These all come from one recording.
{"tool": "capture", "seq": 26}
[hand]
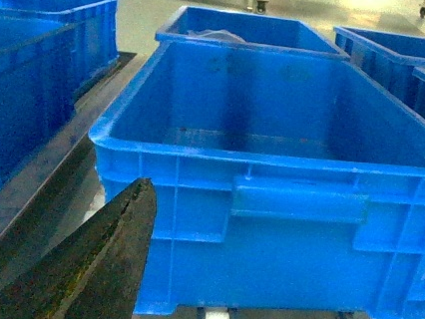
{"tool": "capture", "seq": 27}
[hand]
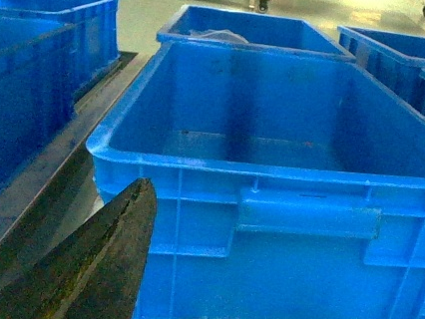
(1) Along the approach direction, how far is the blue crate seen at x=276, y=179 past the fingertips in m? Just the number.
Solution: 0.141
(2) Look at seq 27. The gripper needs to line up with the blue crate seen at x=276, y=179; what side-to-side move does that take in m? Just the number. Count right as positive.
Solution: -0.002
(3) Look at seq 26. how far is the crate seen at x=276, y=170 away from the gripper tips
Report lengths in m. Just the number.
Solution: 0.189
